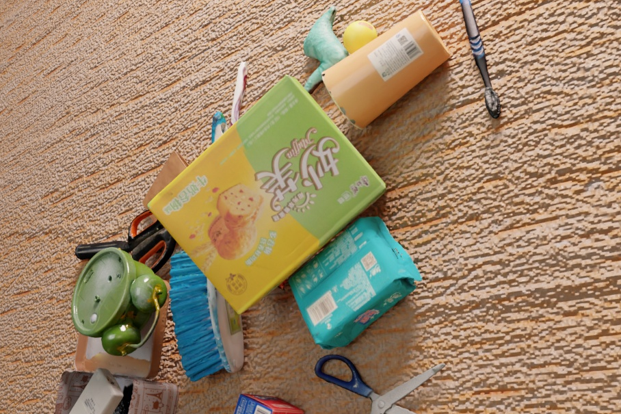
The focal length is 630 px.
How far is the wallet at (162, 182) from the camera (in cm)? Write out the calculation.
Edges: (185, 160), (143, 203)
Physical size parallel to the image plane ~ 8.8 cm
Size in pixels = sqrt((185 - 143)**2 + (203 - 160)**2) = 60 px
Distance from the camera = focal length * physical size / size in pixels = 630 * 8.8 / 60 = 92.4 cm
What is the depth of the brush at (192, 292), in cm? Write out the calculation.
Edges: (215, 112), (236, 372)
Physical size parallel to the image plane ~ 31.4 cm
Size in pixels = sqrt((236 - 215)**2 + (372 - 112)**2) = 261 px
Distance from the camera = focal length * physical size / size in pixels = 630 * 31.4 / 261 = 75.8 cm
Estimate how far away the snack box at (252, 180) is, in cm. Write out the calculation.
Edges: (191, 259), (340, 129)
Physical size parallel to the image plane ~ 21.2 cm
Size in pixels = sqrt((340 - 191)**2 + (259 - 129)**2) = 198 px
Distance from the camera = focal length * physical size / size in pixels = 630 * 21.2 / 198 = 67.5 cm
